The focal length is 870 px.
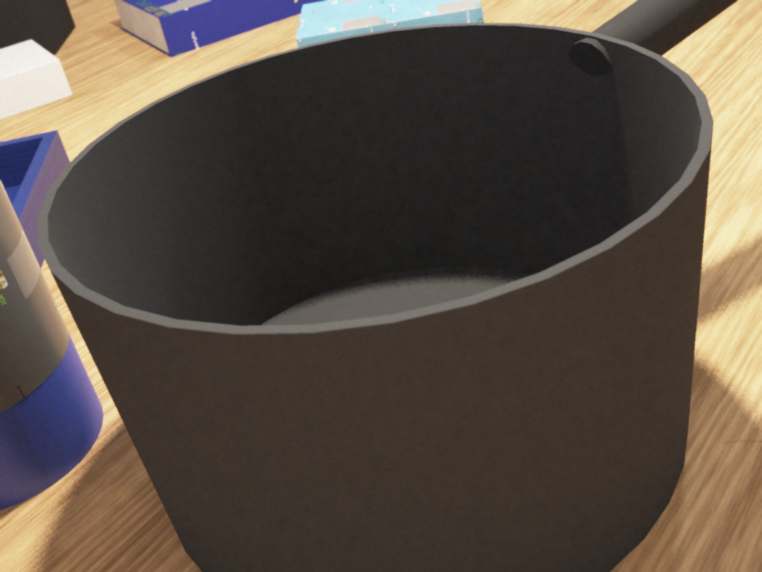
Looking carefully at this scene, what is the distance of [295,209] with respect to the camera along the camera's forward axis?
14.79 inches

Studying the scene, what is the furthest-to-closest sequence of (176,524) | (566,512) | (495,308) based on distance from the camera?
(176,524), (566,512), (495,308)

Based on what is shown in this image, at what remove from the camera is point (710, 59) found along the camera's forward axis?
56.2 cm

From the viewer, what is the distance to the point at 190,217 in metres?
0.343

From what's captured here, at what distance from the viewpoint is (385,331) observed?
183 millimetres

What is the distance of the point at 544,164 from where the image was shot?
13.77 inches

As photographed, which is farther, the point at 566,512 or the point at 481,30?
the point at 481,30

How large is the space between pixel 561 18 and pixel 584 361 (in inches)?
20.91

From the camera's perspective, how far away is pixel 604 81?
30.7cm

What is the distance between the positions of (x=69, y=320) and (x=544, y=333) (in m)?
0.298

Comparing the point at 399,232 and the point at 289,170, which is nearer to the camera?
the point at 289,170

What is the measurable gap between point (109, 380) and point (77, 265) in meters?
0.049

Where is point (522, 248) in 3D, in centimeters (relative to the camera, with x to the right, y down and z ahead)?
(6.2, -1.6, 38.0)

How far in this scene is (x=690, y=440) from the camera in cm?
29.5

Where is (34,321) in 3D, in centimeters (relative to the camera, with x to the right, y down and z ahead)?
(-12.4, 1.3, 30.9)

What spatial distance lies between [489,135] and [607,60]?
0.069 meters

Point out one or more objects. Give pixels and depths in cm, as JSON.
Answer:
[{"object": "pot", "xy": [389, 224], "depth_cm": 39.1}]

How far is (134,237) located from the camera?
1.037ft
